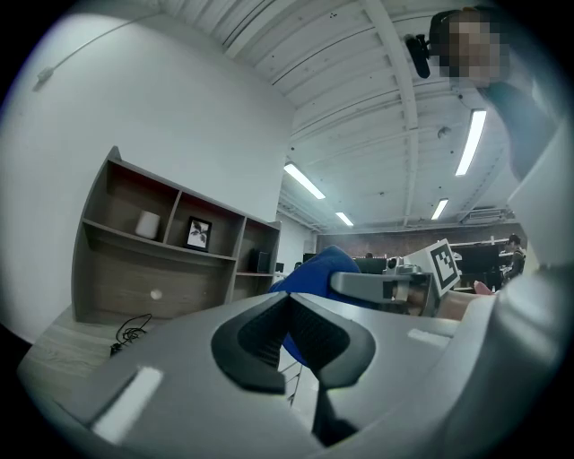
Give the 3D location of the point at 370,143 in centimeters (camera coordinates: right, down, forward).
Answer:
(138.0, -138.0, 179.4)

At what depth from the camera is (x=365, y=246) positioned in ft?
15.366

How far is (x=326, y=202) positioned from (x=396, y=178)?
1833 mm

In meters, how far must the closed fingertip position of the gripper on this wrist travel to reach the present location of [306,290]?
0.045

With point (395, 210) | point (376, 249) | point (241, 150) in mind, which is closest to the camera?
point (241, 150)

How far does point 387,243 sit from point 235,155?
212.22 inches

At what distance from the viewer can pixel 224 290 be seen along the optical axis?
609mm

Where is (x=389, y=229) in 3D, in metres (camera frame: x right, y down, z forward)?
(3.752, 0.042, 4.228)

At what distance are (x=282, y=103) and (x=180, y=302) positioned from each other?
2233 millimetres

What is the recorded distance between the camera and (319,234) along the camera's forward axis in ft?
18.755

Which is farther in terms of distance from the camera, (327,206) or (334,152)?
(327,206)

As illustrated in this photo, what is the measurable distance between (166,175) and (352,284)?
867 millimetres

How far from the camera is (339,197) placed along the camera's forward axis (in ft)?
11.006

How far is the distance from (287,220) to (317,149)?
262.8 cm

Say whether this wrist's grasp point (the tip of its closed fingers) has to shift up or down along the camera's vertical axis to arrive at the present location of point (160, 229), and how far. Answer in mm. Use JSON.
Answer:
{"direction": "up", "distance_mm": 44}

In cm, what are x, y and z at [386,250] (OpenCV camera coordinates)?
(359.3, 82.1, 420.8)

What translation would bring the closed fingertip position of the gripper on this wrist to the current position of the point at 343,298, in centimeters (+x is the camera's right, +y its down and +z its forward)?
(6.1, 3.3, 3.5)

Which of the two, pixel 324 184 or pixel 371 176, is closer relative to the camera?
pixel 371 176

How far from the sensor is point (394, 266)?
0.576 ft

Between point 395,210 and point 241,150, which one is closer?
point 241,150

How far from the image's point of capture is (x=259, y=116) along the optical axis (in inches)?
41.91

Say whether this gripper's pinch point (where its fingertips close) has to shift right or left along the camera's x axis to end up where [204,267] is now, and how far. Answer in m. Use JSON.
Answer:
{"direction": "left", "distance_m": 0.430}

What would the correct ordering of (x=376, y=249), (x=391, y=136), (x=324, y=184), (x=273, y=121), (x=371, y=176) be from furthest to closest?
(x=376, y=249)
(x=324, y=184)
(x=371, y=176)
(x=391, y=136)
(x=273, y=121)

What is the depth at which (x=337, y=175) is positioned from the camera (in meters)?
2.640

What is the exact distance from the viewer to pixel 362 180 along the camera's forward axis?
2620 millimetres

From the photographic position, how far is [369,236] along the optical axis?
15.475 feet

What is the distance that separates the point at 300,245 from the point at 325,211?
1528mm
